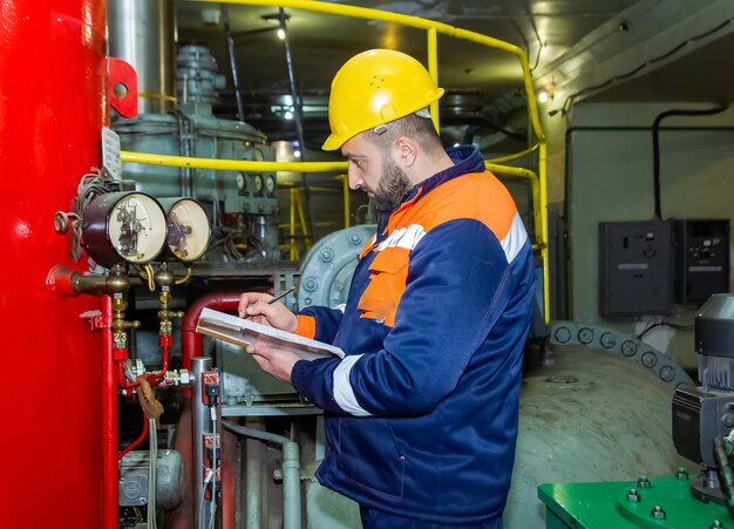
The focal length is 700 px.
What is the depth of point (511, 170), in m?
3.34
